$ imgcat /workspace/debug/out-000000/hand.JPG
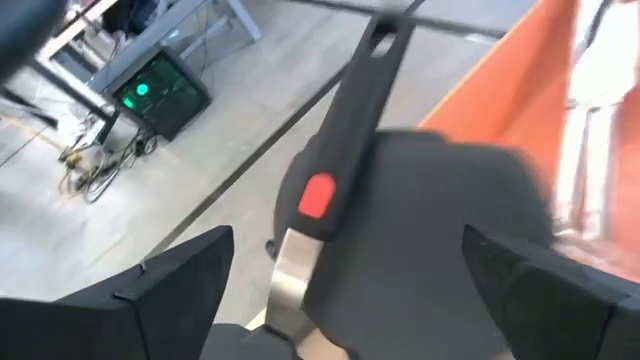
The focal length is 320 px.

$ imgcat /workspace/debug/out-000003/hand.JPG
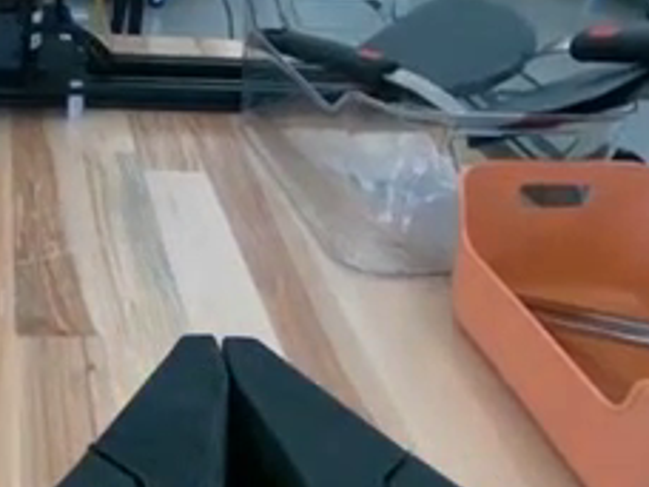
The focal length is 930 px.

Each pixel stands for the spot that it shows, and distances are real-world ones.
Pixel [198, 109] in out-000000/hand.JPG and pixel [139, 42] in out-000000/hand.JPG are 59.4 centimetres apart.
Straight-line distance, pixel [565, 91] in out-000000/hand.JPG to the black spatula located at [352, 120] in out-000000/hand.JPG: 21.2 centimetres.
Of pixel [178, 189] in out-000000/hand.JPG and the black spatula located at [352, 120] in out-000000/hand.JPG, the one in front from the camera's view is the black spatula located at [352, 120] in out-000000/hand.JPG.
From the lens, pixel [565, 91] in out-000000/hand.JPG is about 25.4 centimetres away.
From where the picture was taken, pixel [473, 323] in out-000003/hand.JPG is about 50.0 centimetres away.
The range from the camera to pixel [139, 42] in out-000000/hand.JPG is 229.0 centimetres.
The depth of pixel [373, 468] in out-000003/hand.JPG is 7.5 centimetres.
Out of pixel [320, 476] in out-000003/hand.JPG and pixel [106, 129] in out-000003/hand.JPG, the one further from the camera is pixel [106, 129] in out-000003/hand.JPG.
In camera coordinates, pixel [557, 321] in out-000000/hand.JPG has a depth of 7.0 centimetres.
